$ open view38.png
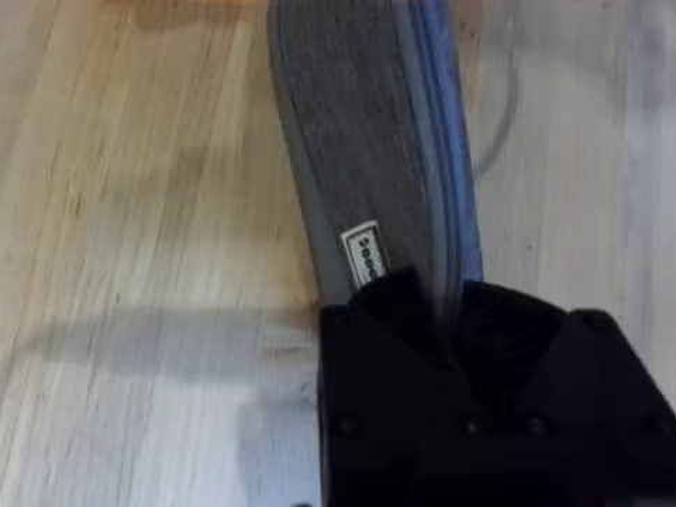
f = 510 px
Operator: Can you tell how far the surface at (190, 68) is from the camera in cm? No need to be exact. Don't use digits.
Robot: Twenty-seven centimetres
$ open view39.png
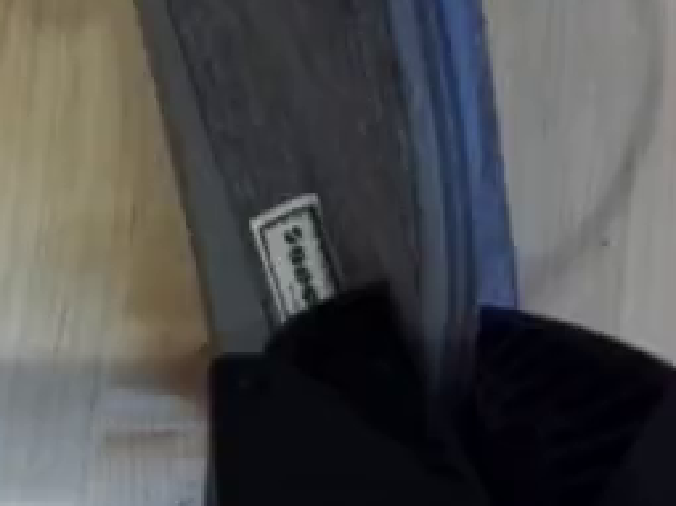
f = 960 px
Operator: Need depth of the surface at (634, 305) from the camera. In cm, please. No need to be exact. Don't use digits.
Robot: Twenty-nine centimetres
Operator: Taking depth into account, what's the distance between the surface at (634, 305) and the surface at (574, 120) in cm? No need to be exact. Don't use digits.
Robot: Six centimetres
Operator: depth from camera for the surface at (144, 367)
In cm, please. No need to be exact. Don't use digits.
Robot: Twenty-five centimetres
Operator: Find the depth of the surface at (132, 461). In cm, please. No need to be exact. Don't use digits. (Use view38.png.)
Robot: Twenty-three centimetres
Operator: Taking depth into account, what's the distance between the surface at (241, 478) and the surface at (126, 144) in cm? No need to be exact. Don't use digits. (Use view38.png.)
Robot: Seventeen centimetres
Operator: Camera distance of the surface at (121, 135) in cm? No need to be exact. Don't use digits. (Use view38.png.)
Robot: Twenty-five centimetres
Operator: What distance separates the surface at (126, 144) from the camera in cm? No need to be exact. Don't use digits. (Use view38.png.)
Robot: Twenty-five centimetres
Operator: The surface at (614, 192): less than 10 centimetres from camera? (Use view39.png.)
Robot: No
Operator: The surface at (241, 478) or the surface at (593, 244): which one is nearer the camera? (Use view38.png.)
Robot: The surface at (241, 478)
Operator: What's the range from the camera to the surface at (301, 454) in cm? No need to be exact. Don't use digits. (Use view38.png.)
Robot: Twenty-four centimetres
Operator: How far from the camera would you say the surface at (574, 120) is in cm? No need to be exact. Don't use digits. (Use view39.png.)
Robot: Twenty-nine centimetres
